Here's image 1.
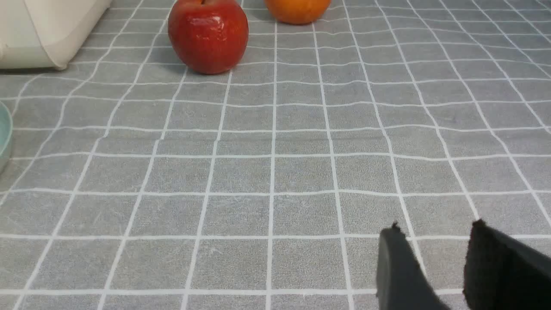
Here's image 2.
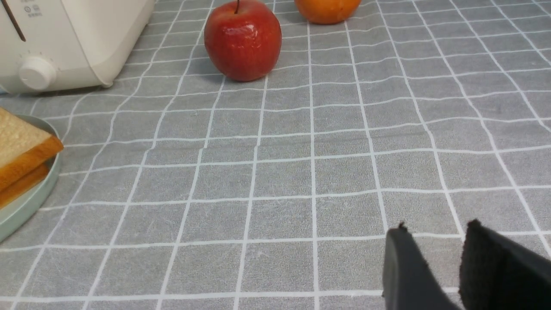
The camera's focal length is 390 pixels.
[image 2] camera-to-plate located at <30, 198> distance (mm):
314
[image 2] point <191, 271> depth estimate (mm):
269
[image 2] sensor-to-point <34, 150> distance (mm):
314
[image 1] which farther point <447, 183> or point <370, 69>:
point <370, 69>
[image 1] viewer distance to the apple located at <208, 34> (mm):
384
